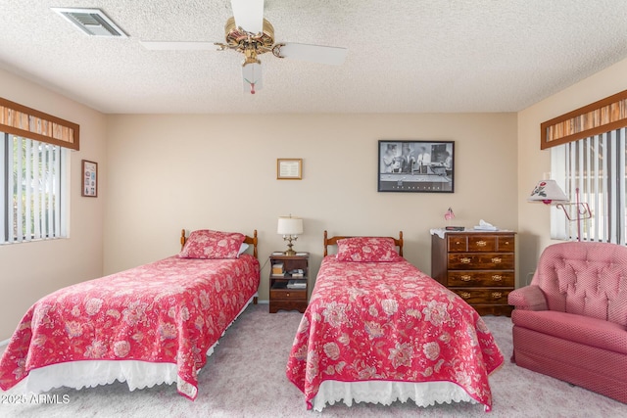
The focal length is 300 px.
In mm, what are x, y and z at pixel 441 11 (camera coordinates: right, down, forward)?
(870, -1346, 2068)

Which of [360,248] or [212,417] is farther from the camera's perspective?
[360,248]

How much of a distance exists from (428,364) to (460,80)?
109 inches

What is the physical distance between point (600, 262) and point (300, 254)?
119 inches

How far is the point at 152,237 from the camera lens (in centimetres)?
436

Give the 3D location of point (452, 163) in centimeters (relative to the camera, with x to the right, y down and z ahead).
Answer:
(192, -62, 421)

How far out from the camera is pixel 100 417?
1.94 metres

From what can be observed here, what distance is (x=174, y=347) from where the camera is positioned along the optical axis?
2090 mm

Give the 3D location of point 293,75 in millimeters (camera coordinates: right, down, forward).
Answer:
(-205, -1359, 3102)

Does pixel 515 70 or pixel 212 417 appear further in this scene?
pixel 515 70

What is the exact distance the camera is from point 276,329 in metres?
3.37

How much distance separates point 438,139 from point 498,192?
1.11 metres

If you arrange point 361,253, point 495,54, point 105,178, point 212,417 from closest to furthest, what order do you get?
point 212,417 < point 495,54 < point 361,253 < point 105,178

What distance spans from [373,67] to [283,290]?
108 inches

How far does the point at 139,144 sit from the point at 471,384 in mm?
4733

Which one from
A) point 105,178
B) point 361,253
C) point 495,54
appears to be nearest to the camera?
point 495,54

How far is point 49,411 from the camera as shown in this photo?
1.98m

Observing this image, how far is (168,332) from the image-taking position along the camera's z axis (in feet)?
6.86

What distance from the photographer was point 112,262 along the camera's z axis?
4.38 metres

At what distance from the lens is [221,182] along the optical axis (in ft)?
14.3

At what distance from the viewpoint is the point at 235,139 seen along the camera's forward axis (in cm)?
434

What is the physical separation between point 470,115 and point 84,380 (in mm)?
5005

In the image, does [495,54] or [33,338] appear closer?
[33,338]
